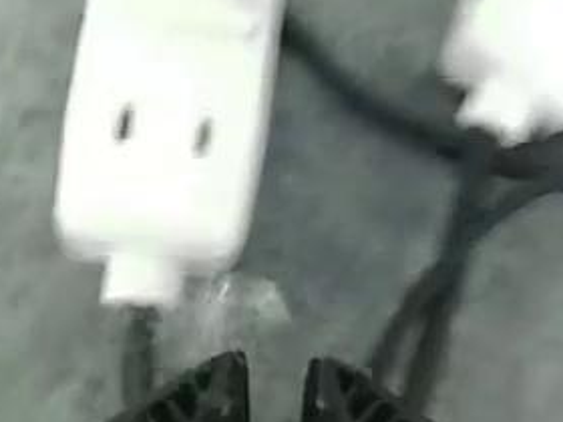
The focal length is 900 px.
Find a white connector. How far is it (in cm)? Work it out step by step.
Pixel: (175, 57)
Endpoints: (83, 26), (276, 53)
Size in the image = √((276 − 83)² + (53 − 26)²) = 195 px
Real size ≈ 3.1 cm
Depth = focal length × real size ÷ size in the image = 900 × 3.1 ÷ 195 = 14.3 cm
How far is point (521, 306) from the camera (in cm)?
16.9
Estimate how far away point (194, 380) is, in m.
0.12
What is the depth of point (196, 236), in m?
0.14
